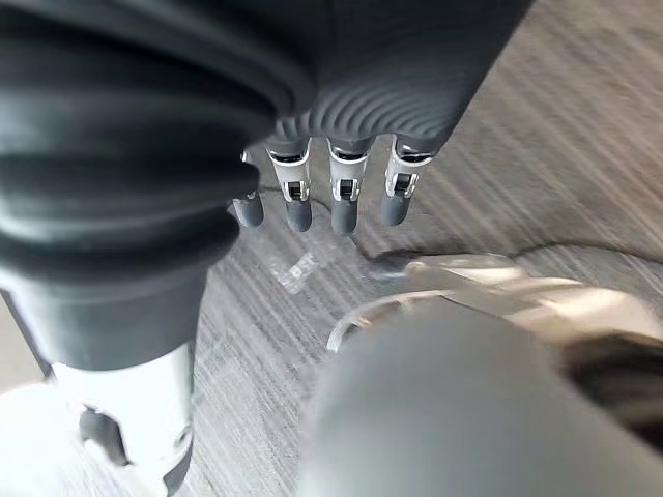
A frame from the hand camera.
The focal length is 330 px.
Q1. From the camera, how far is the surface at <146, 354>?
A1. 63 mm

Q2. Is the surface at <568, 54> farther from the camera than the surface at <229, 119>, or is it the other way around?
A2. the surface at <568, 54>

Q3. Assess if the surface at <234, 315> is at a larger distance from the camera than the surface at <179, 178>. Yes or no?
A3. yes

